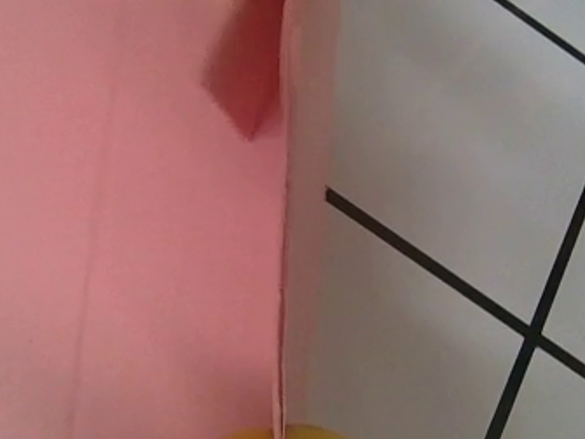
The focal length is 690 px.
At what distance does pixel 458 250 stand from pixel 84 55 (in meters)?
0.113

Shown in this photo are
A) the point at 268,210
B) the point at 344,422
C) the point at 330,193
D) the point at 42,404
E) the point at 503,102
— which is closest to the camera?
the point at 42,404

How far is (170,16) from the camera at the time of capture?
14.4 cm

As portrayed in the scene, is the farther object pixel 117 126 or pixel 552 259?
pixel 552 259

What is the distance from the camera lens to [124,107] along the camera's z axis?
0.444ft

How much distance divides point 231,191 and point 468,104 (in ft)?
0.341

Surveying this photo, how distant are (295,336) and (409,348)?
0.103 feet

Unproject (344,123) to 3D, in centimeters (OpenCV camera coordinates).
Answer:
(1.5, -2.7, 19.7)

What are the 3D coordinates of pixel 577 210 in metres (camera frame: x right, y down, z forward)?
(0.086, -0.003, 0.212)

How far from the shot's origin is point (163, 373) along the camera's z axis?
0.408 feet

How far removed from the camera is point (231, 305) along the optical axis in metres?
0.132

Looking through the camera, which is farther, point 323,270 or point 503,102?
point 503,102

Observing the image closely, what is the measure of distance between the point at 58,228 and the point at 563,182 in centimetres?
15.4

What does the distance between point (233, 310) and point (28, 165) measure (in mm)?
47

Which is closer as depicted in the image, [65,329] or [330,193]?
[65,329]

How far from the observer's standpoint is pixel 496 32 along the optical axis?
228 millimetres

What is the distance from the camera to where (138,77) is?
0.138m

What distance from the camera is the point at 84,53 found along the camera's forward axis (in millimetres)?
136

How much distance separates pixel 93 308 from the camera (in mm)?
124

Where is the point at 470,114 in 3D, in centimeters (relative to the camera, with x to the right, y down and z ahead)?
(5.4, -3.2, 21.2)

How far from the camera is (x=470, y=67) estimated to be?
0.717ft

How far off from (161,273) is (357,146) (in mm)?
84

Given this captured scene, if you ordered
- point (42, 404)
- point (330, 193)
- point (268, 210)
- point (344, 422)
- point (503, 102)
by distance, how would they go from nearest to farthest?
point (42, 404) → point (268, 210) → point (344, 422) → point (330, 193) → point (503, 102)
